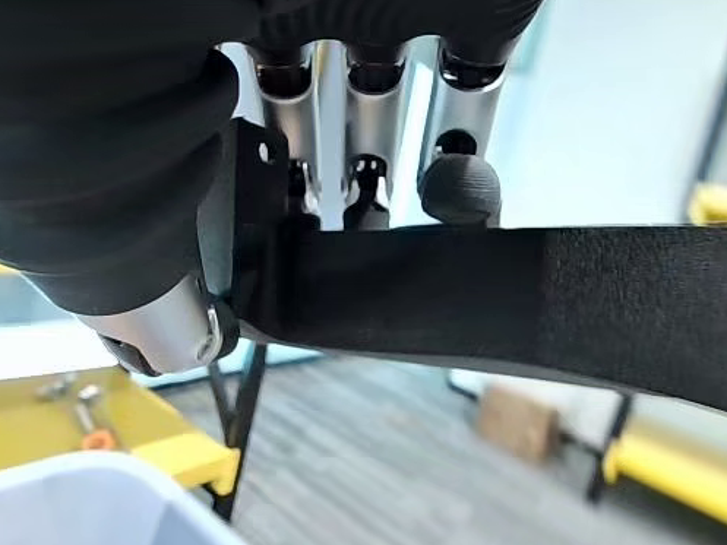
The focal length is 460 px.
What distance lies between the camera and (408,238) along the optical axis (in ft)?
0.367

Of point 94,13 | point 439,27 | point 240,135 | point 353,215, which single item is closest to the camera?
point 94,13

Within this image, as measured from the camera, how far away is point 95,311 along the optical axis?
3.16 inches

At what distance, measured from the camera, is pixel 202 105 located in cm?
6.2

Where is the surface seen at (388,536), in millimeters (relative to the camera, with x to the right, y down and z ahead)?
(61, 657, 1157)

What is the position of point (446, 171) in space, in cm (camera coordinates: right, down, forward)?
(2.2, -2.7, 12.5)

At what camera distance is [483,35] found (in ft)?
0.316

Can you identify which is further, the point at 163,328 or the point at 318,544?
the point at 318,544

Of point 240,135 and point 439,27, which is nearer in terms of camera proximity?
point 439,27

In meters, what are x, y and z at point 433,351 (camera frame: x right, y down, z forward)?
(0.016, 0.018, 0.106)

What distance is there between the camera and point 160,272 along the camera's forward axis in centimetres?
7.8

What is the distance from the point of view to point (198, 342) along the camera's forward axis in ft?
0.353

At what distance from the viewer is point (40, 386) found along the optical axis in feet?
2.701

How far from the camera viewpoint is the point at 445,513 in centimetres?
128.0

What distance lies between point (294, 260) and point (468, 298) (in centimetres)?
5.0

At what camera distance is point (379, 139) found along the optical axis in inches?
5.38

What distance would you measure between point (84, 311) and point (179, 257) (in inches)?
0.75

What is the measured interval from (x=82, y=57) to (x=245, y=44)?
7.0 cm

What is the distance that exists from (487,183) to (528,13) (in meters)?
0.042

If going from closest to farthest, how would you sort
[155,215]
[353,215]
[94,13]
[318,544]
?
[94,13] → [155,215] → [353,215] → [318,544]

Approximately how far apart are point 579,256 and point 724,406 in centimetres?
3.4
